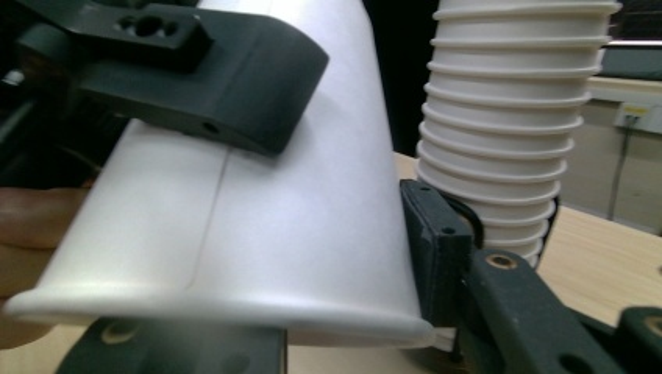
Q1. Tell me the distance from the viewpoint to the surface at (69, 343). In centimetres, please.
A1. about 25.0cm

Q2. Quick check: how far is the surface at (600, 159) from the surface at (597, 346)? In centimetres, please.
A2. about 158.5cm

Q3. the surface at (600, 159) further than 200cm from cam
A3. no

